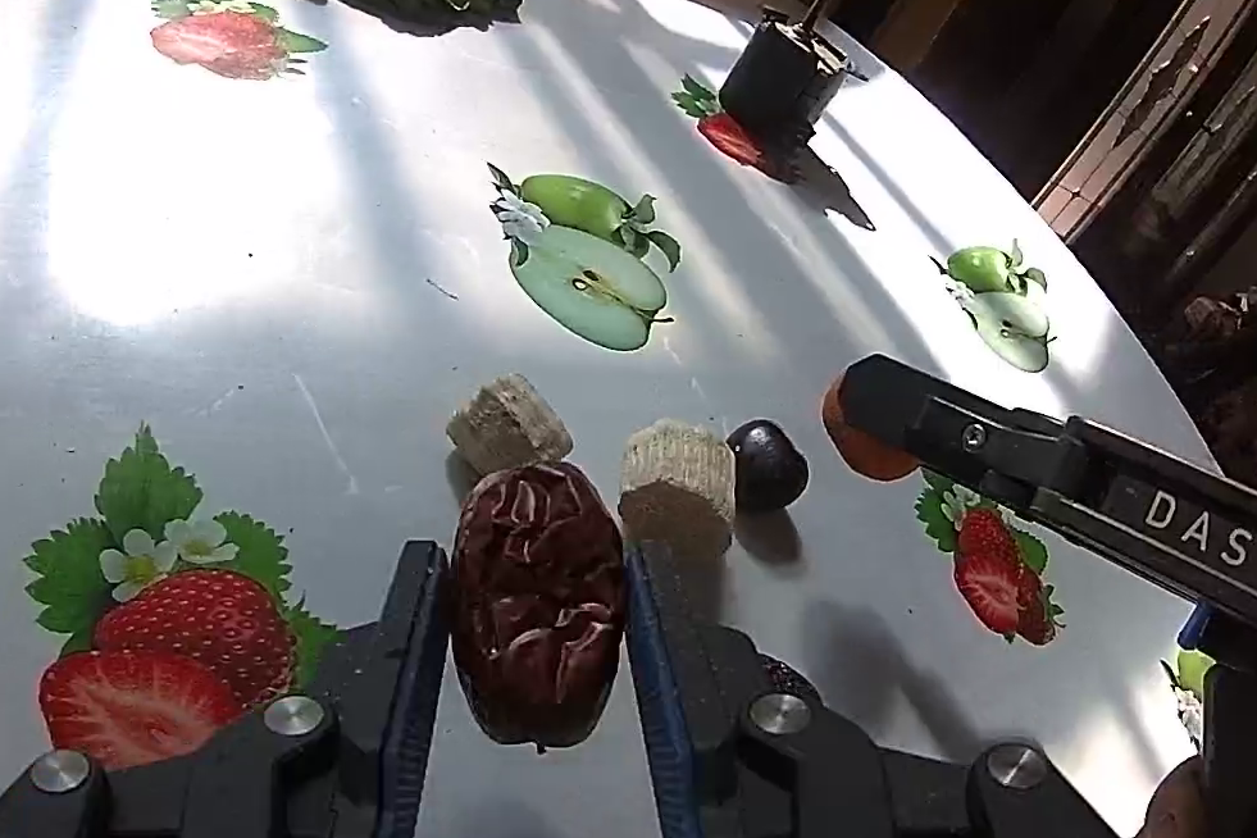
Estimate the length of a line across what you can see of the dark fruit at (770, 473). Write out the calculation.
Physical span ≈ 2.6 cm
Edges: (764, 420), (775, 510)
Span in pixels = √((775 − 764)² + (510 − 420)²) = 91 px
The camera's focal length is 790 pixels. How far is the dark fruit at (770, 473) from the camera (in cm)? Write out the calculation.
Distance = focal length × physical span / span in pixels = 790 × 2.6 / 91 = 22.6 cm
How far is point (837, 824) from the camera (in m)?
0.061
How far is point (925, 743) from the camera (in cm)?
18.6
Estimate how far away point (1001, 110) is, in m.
1.290
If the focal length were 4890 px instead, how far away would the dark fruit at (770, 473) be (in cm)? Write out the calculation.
Distance = focal length × physical span / span in pixels = 4890 × 2.6 / 91 = 139.7 cm
